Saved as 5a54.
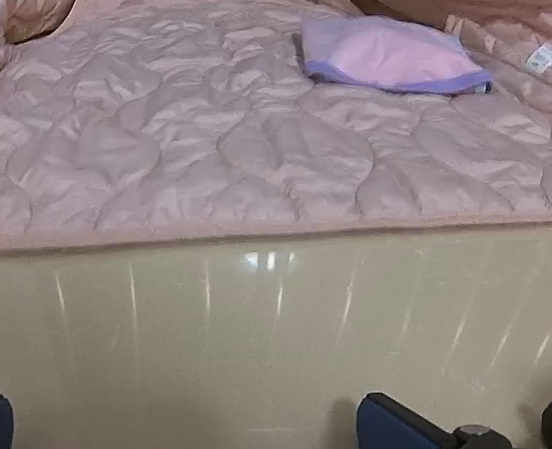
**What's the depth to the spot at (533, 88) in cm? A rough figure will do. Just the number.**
42

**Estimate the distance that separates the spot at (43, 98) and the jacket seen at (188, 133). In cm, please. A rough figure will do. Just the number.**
11

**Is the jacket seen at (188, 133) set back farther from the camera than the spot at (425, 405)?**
Yes.

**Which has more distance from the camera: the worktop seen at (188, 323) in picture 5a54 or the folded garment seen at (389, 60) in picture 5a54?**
folded garment

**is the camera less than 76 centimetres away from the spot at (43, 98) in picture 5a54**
Yes.

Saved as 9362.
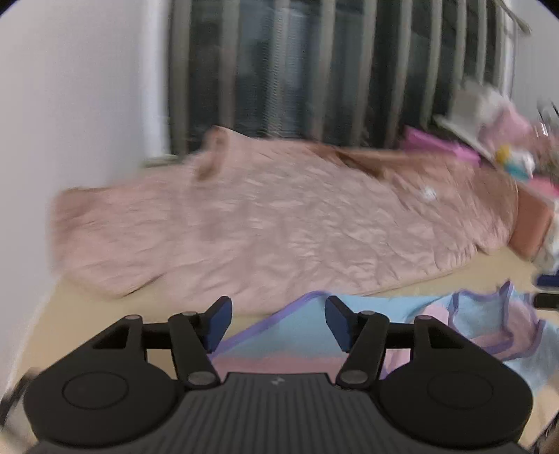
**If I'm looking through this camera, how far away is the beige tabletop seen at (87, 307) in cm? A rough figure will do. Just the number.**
26

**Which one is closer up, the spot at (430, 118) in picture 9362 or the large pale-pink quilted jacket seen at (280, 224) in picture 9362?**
large pale-pink quilted jacket seen at (280, 224) in picture 9362

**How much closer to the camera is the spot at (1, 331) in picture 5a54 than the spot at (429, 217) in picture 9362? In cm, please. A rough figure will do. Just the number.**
30

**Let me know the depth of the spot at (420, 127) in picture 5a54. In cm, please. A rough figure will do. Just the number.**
34

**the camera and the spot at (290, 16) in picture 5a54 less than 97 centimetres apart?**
Yes.

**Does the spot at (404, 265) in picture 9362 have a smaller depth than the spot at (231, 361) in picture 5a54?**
No.

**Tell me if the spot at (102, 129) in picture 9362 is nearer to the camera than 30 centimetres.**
No.

